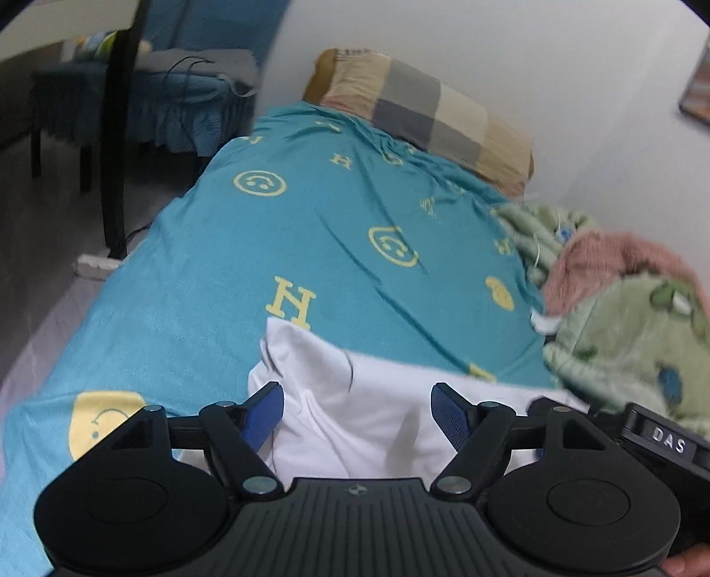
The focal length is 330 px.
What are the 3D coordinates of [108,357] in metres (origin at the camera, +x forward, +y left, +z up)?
(0.198, 0.191, -0.038)

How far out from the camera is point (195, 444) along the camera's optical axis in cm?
8.5

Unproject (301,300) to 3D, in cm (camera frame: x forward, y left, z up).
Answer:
(31.5, 5.4, 0.7)

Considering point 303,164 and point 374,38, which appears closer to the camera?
point 303,164

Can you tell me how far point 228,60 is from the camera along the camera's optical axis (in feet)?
2.676

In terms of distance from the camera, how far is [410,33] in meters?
0.847

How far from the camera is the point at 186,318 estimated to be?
0.249 metres

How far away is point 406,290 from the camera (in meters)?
0.389

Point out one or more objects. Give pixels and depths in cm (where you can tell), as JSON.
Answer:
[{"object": "white garment", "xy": [377, 400]}, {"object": "pillow", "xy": [426, 116], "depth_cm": 83.0}]

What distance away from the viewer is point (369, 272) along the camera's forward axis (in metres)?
0.385

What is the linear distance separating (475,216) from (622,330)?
1.345ft

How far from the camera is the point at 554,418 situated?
0.270 feet

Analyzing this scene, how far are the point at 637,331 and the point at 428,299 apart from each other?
1.180 feet

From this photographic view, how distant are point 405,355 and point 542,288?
1.415 feet

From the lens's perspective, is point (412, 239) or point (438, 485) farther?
point (412, 239)

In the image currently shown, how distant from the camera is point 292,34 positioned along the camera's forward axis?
35.60 inches

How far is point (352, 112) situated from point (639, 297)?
81.5cm

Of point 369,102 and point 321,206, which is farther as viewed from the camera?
point 369,102
